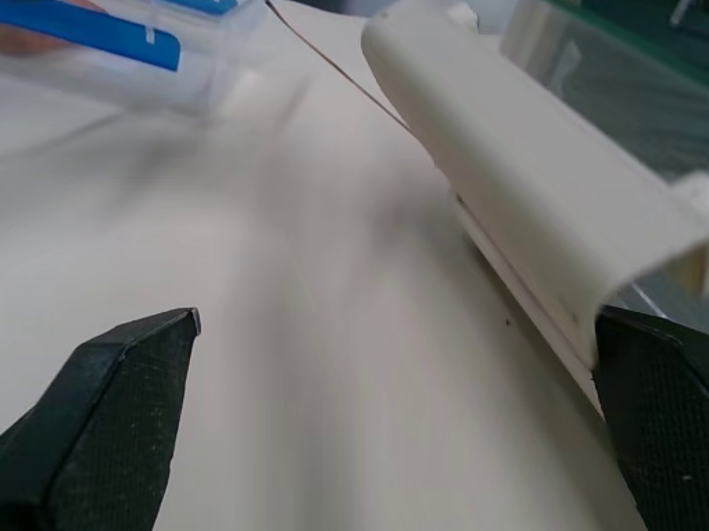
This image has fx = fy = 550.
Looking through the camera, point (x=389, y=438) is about 19.7 centimeters away.
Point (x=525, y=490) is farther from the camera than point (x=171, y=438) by 10.6 centimeters.
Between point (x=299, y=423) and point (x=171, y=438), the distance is 11.4 centimeters.
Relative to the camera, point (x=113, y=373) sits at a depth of 6.8 centimeters.
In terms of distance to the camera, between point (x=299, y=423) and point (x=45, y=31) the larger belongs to point (x=45, y=31).
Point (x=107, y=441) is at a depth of 6.4 centimeters.
